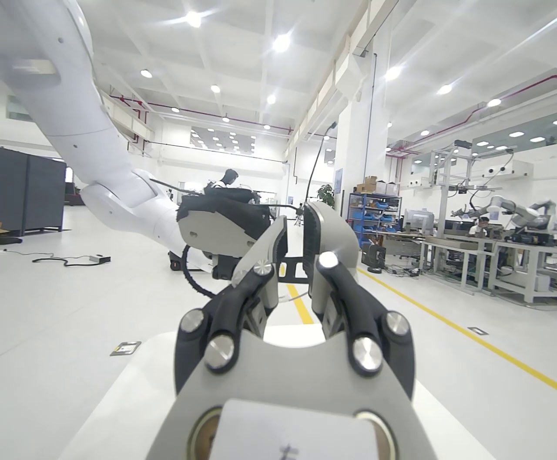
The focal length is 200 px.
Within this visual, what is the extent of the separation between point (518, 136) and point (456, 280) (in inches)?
188.97

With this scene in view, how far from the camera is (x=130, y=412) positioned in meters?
0.311

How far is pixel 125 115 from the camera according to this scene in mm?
6916

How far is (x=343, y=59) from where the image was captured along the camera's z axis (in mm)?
5010

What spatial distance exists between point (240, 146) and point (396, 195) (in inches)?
248.27

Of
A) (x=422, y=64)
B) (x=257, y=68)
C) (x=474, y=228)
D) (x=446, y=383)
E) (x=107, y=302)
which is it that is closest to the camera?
(x=446, y=383)

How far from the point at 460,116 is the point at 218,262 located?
8043mm

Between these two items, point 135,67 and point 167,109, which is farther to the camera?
point 167,109

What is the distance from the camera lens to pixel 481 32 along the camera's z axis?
3831mm

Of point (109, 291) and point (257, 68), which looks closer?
point (109, 291)

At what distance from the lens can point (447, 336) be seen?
1.771m

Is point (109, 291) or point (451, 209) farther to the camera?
point (451, 209)

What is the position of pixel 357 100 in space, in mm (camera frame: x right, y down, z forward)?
(1735, -3235, 5439)

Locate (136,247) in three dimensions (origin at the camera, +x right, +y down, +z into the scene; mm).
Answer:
(-2993, 600, 3655)

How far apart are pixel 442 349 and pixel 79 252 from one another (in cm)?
487.6

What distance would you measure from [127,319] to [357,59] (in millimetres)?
6492

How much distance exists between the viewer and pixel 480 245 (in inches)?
123.30

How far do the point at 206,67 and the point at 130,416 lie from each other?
7240 mm

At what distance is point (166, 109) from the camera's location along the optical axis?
296.01 inches

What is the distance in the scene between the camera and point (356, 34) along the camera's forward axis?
4.433 m

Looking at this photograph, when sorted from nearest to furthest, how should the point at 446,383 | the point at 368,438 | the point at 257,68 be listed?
the point at 368,438 < the point at 446,383 < the point at 257,68

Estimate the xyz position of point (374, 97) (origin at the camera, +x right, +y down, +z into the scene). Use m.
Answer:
(2.218, -3.316, 5.456)

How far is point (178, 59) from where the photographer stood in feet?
17.380
